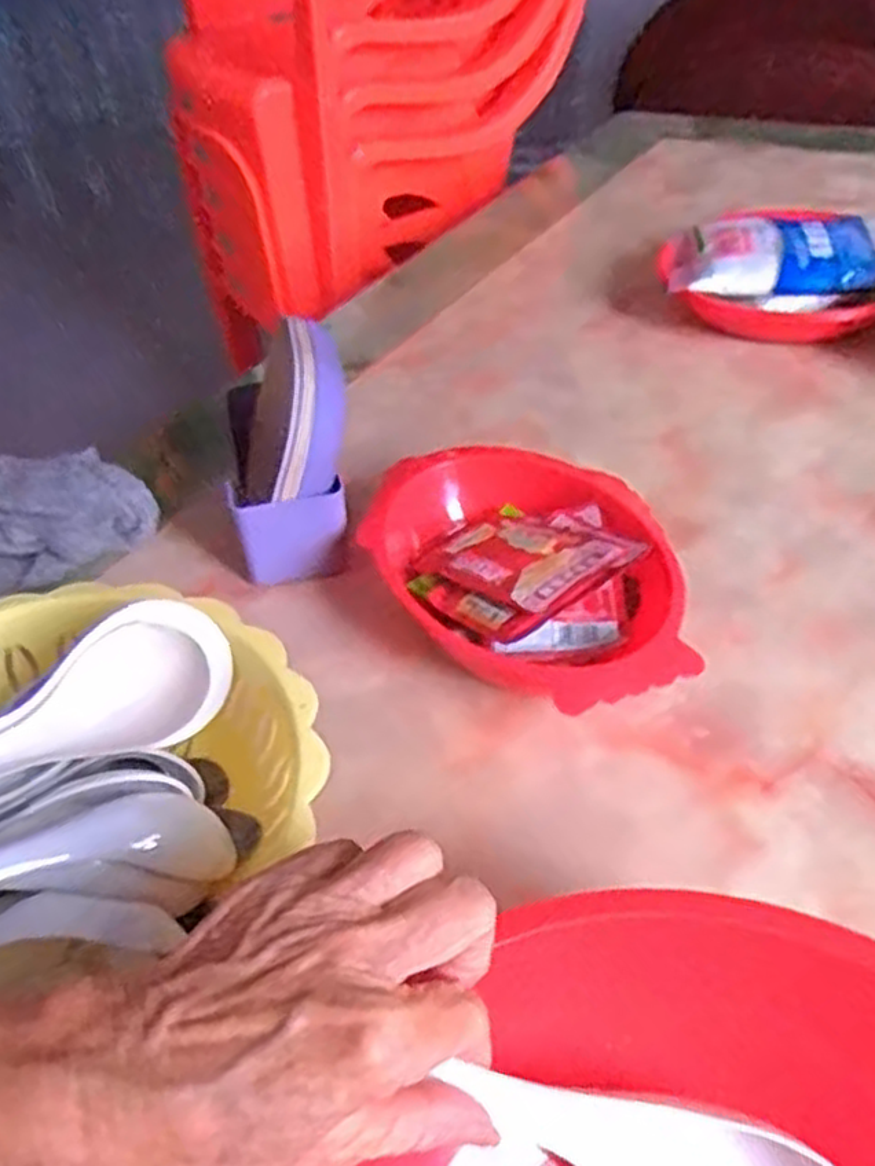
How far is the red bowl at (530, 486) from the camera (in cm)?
52.2
